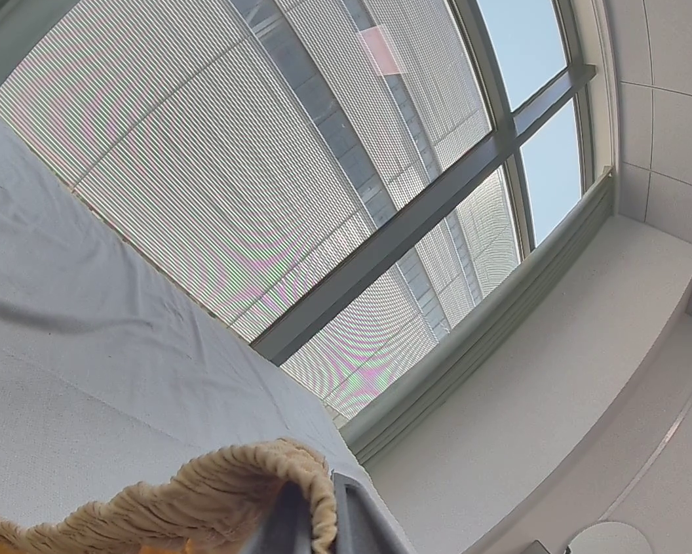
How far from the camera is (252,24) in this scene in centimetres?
94.0

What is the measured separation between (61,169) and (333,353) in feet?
4.358

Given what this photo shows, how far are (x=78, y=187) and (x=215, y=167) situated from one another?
45.1 centimetres

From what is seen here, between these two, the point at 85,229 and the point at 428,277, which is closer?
the point at 85,229

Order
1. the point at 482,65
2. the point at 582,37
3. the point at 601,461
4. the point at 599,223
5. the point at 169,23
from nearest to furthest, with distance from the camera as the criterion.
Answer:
the point at 169,23 → the point at 482,65 → the point at 582,37 → the point at 601,461 → the point at 599,223

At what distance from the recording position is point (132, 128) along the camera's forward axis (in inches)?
34.57

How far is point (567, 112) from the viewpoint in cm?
192.4

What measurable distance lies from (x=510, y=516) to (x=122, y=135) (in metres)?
2.445

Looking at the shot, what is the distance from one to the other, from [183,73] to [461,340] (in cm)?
179.8

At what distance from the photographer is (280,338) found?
4.643ft

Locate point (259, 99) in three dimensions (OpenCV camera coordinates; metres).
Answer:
(-0.283, -0.605, 1.058)

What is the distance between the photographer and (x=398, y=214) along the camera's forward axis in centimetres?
158.1

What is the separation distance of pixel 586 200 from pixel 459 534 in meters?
2.229

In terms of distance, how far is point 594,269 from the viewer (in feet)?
7.024

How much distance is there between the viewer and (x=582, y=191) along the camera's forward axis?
7.697 ft

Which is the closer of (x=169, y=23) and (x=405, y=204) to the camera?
(x=169, y=23)

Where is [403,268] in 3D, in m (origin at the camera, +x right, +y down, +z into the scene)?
(0.276, -0.042, 1.615)

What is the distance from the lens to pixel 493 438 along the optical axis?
175.8 centimetres

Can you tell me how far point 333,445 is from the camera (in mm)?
1157

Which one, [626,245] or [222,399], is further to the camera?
[626,245]

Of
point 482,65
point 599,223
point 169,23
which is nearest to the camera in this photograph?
point 169,23

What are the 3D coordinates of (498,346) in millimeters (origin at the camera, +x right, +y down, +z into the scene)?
(999, 439, 2101)

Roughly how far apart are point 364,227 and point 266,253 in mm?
458
